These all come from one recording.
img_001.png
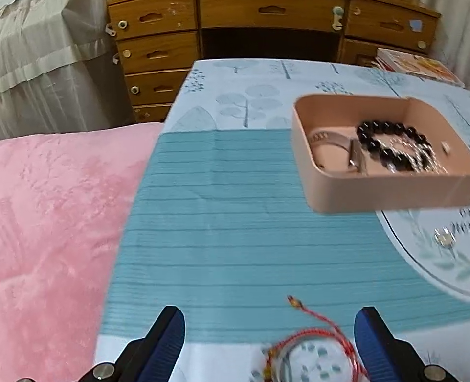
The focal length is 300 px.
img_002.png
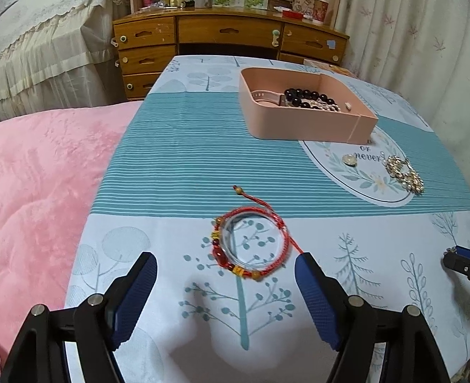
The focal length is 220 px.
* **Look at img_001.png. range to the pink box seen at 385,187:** 22 centimetres
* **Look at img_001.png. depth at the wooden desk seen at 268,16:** 90 centimetres
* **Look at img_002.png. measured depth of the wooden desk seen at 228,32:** 84 centimetres
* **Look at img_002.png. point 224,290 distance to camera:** 15 centimetres
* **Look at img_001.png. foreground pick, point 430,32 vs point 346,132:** point 346,132
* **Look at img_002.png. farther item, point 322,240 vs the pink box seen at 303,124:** the pink box seen at 303,124
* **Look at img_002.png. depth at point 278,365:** 12 centimetres
